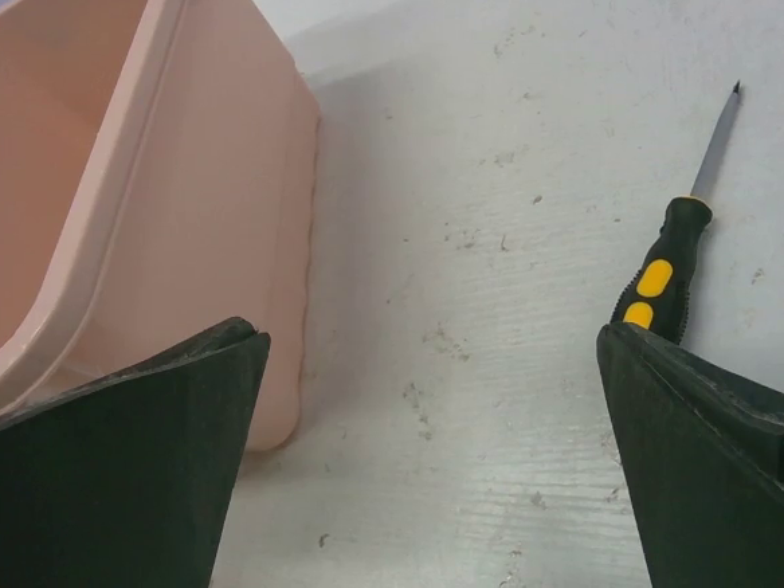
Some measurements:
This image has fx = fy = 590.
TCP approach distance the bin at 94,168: 2.6 in
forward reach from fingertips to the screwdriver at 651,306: 1.6 in
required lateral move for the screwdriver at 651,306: Right
